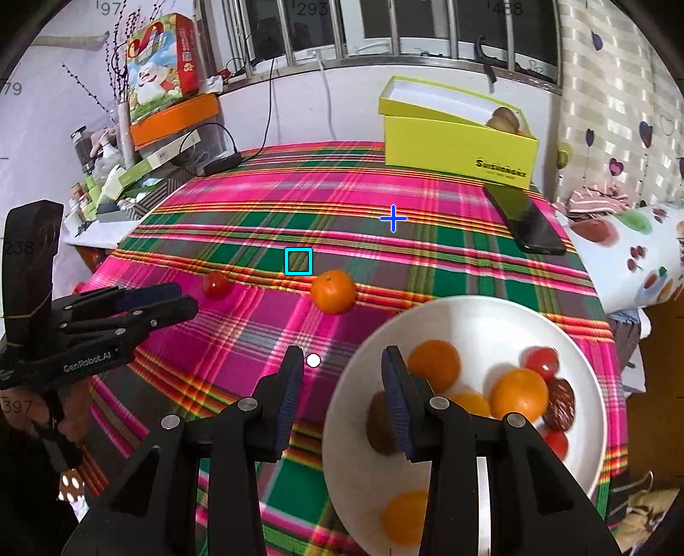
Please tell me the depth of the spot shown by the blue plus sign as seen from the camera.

0.308 m

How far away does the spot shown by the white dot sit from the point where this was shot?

0.191 m

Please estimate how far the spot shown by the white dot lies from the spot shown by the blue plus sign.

0.200 m

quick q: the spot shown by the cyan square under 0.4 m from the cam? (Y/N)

Y

